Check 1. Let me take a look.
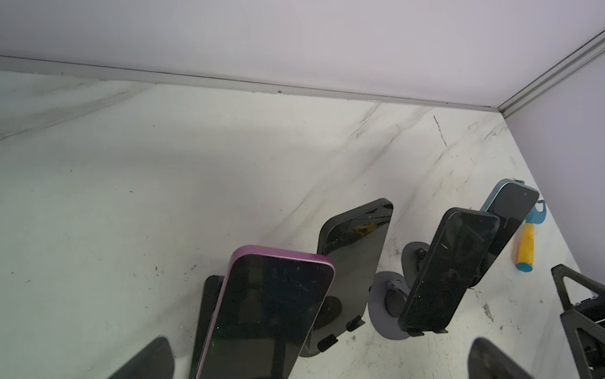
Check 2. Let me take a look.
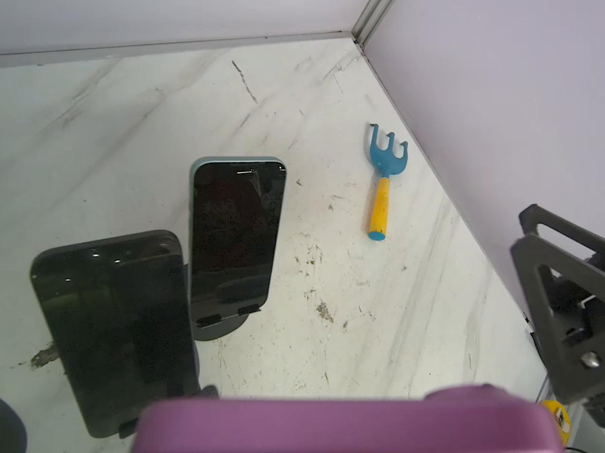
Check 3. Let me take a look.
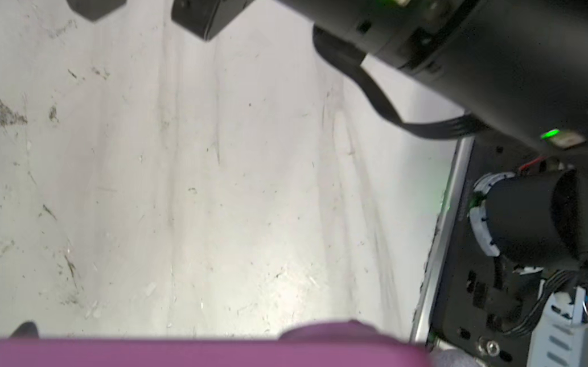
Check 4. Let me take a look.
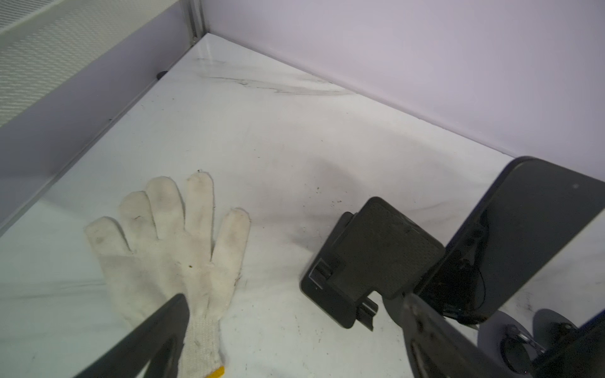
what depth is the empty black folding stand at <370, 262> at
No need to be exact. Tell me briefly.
About 0.18 m.
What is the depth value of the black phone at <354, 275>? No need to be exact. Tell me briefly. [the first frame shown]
Close to 0.25 m.
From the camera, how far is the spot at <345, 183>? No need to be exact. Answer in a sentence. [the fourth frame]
I'd say 0.32 m.
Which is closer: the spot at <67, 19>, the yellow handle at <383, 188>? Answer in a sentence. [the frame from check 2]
It looks like the spot at <67, 19> is nearer.
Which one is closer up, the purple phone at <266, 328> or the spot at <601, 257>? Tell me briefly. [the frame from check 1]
The purple phone at <266, 328>, I think.
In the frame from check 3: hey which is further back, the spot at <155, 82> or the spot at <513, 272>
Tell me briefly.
The spot at <513, 272>, I'd say.
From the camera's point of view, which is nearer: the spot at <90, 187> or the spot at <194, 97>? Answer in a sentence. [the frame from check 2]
That's the spot at <90, 187>.
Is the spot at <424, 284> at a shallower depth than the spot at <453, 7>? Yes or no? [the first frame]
Yes
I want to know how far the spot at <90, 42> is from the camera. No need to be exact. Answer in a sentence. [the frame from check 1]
The spot at <90, 42> sits about 0.36 m away.
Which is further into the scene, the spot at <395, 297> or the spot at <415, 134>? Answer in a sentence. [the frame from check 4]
The spot at <415, 134> is the farther one.
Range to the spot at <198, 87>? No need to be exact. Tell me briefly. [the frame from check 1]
Approximately 0.41 m.
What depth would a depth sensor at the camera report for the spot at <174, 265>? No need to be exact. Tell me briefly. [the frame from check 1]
Maybe 0.32 m.
